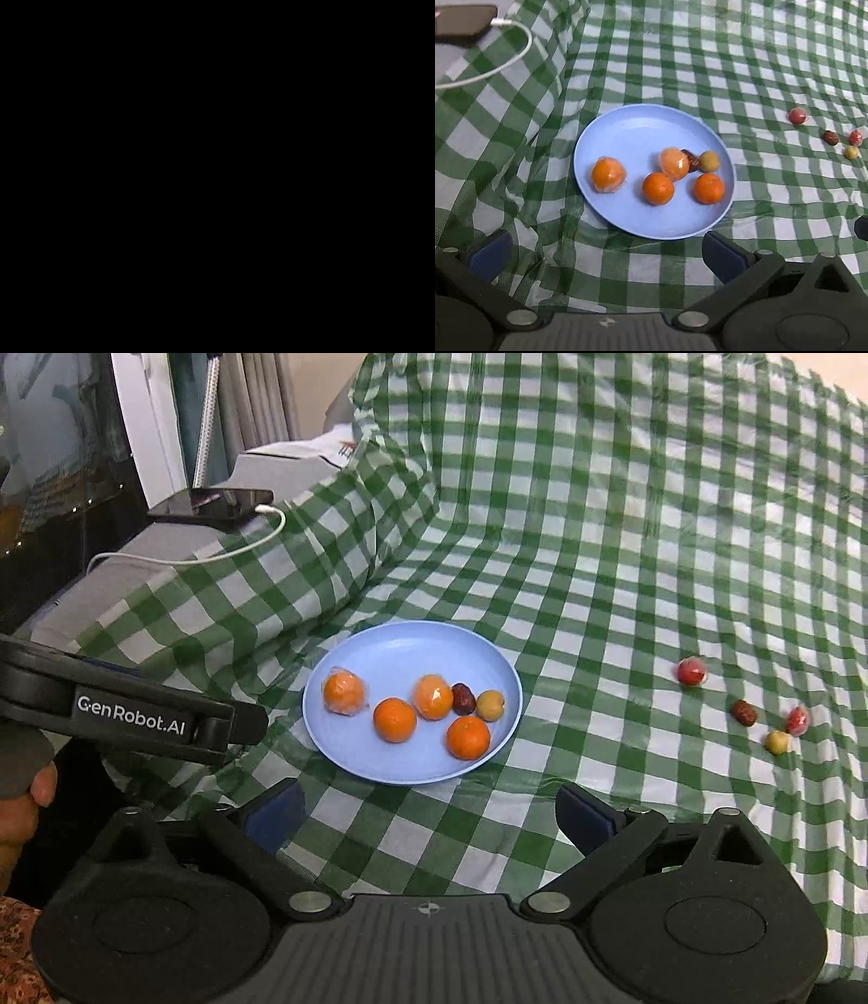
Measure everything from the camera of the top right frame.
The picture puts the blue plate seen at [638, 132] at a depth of 39 centimeters.
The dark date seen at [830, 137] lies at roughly 47 centimeters from the camera.
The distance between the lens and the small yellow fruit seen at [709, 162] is 37 centimeters.
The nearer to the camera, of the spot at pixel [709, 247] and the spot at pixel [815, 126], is the spot at pixel [709, 247].
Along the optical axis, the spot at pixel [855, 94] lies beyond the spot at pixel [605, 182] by 26 centimeters.
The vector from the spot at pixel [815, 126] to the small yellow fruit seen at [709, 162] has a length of 28 centimeters.
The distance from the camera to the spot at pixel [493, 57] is 26 centimeters.
